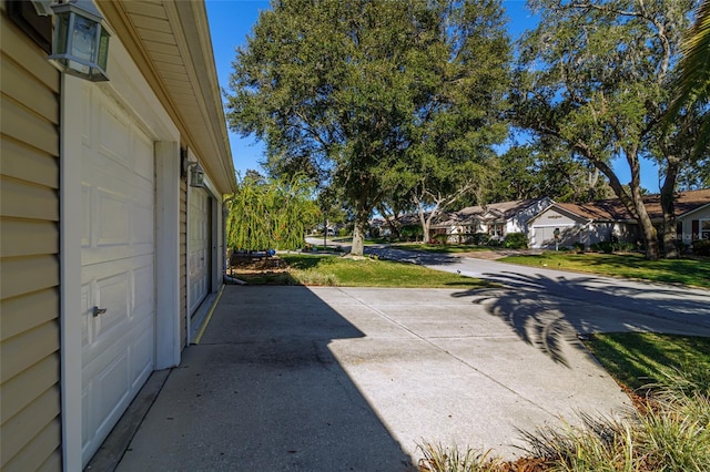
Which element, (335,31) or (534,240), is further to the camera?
(534,240)

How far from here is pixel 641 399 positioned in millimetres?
3785

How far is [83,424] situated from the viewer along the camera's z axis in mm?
2326

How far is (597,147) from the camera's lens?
1938 cm

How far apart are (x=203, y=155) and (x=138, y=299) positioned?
3.52 m

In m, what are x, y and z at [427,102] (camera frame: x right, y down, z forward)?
(3.25, -5.97, 17.03)

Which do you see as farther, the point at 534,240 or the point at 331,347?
the point at 534,240

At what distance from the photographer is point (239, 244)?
12562mm

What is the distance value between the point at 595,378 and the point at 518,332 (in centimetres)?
190

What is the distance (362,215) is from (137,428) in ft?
60.3

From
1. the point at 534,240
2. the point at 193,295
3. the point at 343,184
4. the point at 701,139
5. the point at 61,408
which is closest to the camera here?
the point at 61,408

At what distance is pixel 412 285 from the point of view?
38.8 feet

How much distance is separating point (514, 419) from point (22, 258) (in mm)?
3545

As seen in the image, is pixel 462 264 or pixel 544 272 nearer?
pixel 544 272

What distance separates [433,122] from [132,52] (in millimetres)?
14197

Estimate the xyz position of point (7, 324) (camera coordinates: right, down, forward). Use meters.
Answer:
(-1.29, 0.33, 1.41)

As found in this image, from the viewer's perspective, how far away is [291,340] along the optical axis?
5.36 m

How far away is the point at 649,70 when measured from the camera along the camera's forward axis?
18297mm

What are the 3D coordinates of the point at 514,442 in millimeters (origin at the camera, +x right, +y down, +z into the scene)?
(1216, 1581, 2912)

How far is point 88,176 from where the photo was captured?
2299mm

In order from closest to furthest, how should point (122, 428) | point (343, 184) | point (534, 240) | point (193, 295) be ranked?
point (122, 428) → point (193, 295) → point (343, 184) → point (534, 240)

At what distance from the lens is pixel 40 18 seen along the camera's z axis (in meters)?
1.56

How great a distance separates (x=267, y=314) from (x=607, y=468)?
18.7ft
